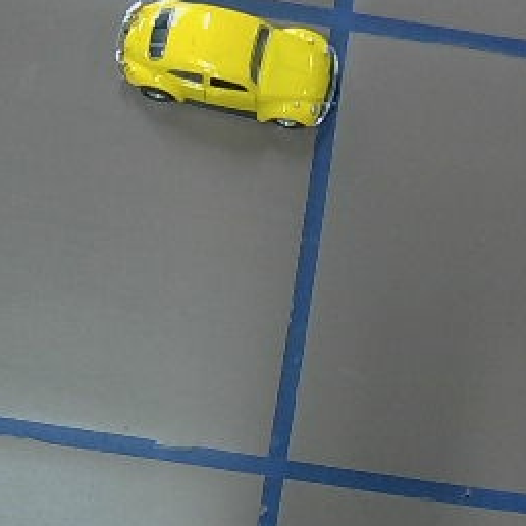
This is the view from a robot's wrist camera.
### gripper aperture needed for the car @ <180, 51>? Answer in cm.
Approximately 5 cm.

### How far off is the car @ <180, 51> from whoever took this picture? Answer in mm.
Approximately 460 mm.

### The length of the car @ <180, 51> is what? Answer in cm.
Approximately 11 cm.

